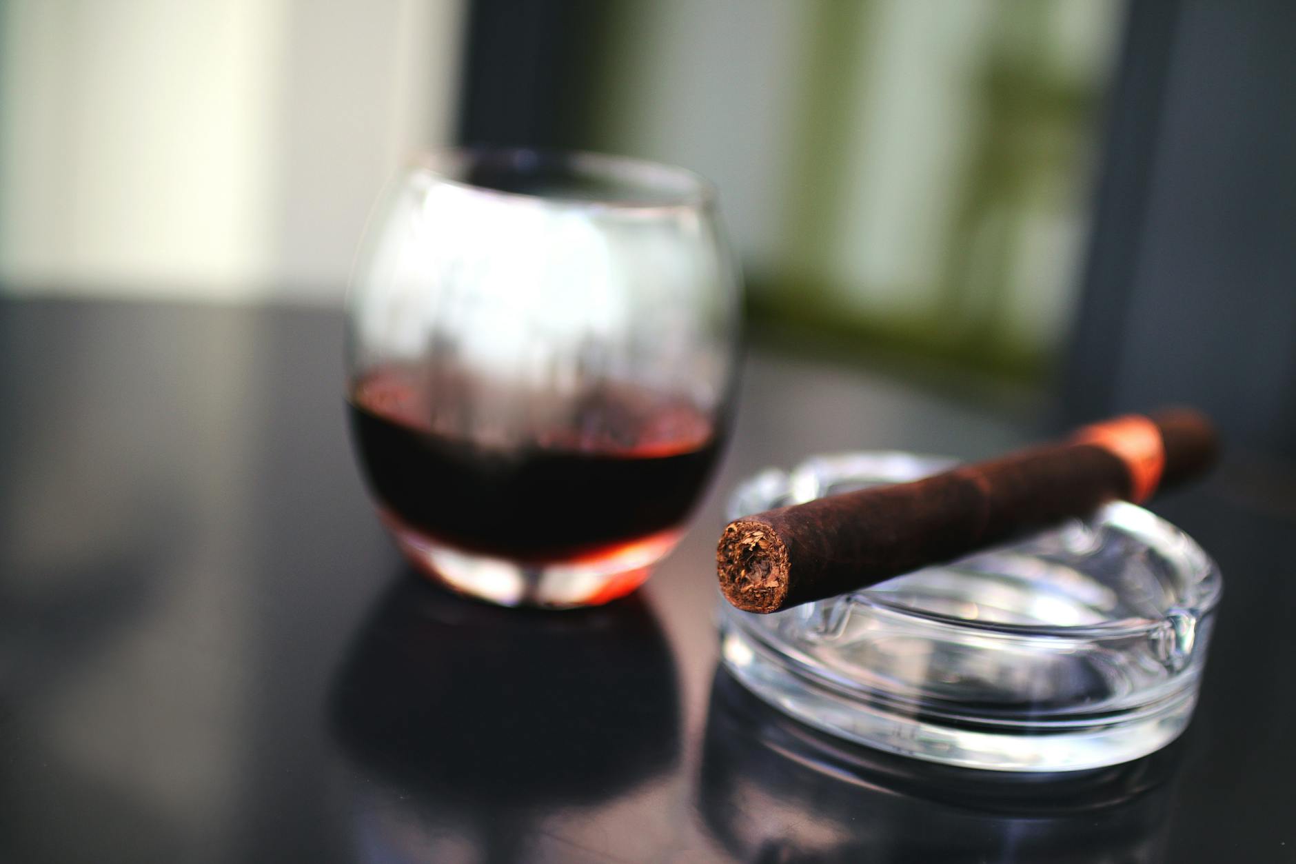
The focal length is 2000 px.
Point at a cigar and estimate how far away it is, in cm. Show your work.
Pixel: (953, 510)
Opposite edges: (720, 580), (1217, 436)
Apparent size = √((1217 - 720)² + (580 - 436)²) = 517 px
Real size ≈ 11.3 cm
Distance from the camera = focal length × real size / apparent size = 2000 × 11.3 / 517 = 43.7 cm
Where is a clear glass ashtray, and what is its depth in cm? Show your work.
Pixel: (989, 636)
Opposite edges: (721, 624), (1203, 647)
Apparent size = √((1203 - 721)² + (647 - 624)²) = 483 px
Real size ≈ 10.5 cm
Distance from the camera = focal length × real size / apparent size = 2000 × 10.5 / 483 = 43.5 cm
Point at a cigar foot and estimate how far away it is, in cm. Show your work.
Pixel: (752, 567)
Opposite edges: (742, 520), (764, 611)
Apparent size = √((764 - 742)² + (611 - 520)²) = 94 px
Real size ≈ 1.9 cm
Distance from the camera = focal length × real size / apparent size = 2000 × 1.9 / 94 = 40.4 cm
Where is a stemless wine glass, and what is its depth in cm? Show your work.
Pixel: (542, 367)
Opposite edges: (518, 605), (558, 153)
Apparent size = √((558 - 518)² + (605 - 153)²) = 454 px
Real size ≈ 10.5 cm
Distance from the camera = focal length × real size / apparent size = 2000 × 10.5 / 454 = 46.3 cm
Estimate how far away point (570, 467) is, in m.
0.45
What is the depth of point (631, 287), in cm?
46.7
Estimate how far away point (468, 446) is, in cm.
45.3
